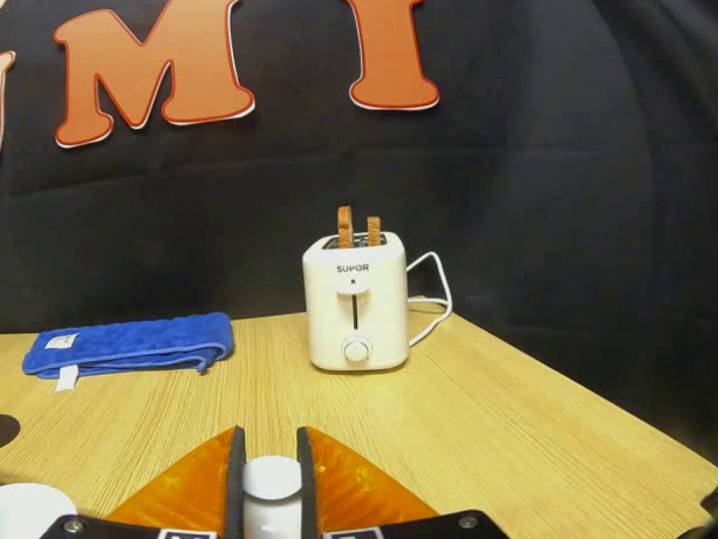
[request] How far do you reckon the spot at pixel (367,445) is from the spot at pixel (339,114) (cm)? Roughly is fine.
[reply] about 57 cm
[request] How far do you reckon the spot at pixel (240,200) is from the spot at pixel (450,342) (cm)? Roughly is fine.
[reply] about 44 cm
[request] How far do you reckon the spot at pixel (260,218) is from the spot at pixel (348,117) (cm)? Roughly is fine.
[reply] about 26 cm
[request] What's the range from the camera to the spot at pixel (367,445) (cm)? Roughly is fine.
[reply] about 32 cm
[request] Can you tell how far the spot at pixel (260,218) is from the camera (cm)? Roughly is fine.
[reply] about 64 cm
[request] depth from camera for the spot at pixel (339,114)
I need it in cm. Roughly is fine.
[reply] about 61 cm
